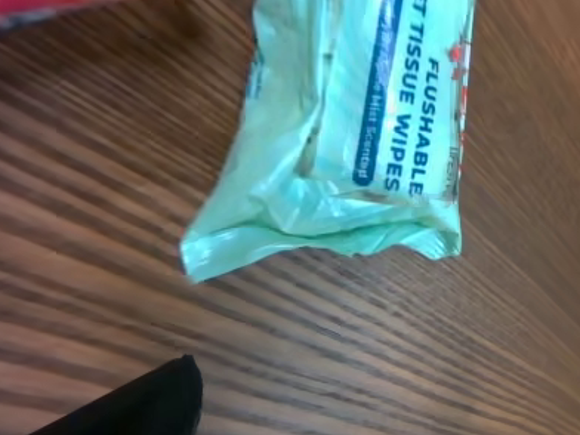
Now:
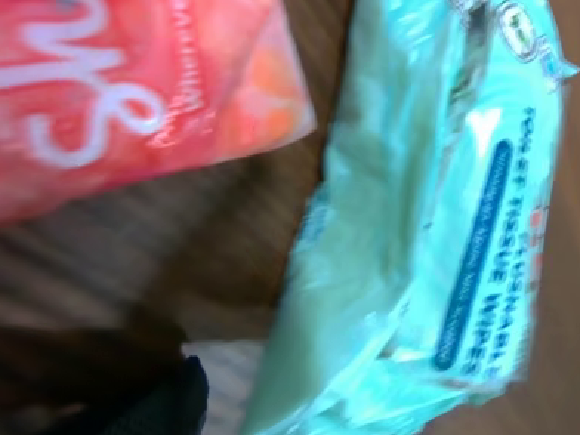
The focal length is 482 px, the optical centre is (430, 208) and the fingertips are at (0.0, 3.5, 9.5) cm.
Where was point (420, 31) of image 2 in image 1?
out of view
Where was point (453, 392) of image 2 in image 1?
[379, 207]
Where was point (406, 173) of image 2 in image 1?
[307, 14]
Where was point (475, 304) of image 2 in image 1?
[385, 123]
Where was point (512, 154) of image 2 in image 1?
out of view
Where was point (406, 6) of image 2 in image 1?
out of view
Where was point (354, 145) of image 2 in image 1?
[269, 3]
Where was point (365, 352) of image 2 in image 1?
[281, 165]
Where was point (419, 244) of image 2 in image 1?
[320, 70]
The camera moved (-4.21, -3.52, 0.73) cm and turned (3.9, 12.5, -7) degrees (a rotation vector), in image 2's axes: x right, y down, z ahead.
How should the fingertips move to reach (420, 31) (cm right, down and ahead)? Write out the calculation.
In image 1: out of view, so can't triangulate
Depth ≈ 9.9 cm
Right of the camera = (x - centre x) × depth / focal length = (420 - 430) × 9.9 / 482 = -0.2 cm
Down from the camera = (y - centre y) × depth / focal length = (31 - 208) × 9.9 / 482 = -3.6 cm
From the fingertips = (right, down, depth) - fingertips = (-0.2, -3.6, 9.9) - (0.0, 3.5, 9.5) = (-0.2, -7.1, 0.4) cm
Between the fingers? no
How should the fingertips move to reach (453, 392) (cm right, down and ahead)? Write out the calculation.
In image 1: (379, 207)
Lens distortion: small
With the camera's turn undone = (379, 207) rotated by (-3.9, -12.5, 7) degrees = (267, 227)
Shift in x = 267 - 453 = -186 px
Pixels from centre = 267 - 430 = -163 px
Depth = (focal length × move right - pixels from centre × move ahead) / shift = (482 × (-4.21) - (-163) × 0.73) / (-186) = (-2029.22 - (-118.99)) / (-186) = -1910.23 / (-186) = 10.3 cm
Right of the camera = (x - centre x) × depth / focal length = (453 - 430) × 10.3 / 482 = 0.5 cm
Down from the camera = (y - centre y) × depth / focal length = (392 - 208) × 10.3 / 482 = 3.9 cm
From the fingertips = (right, down, depth) - fingertips = (0.5, 3.9, 10.3) - (0.0, 3.5, 9.5) = (0.5, 0.4, 0.8) cm
Between the fingers? maybe
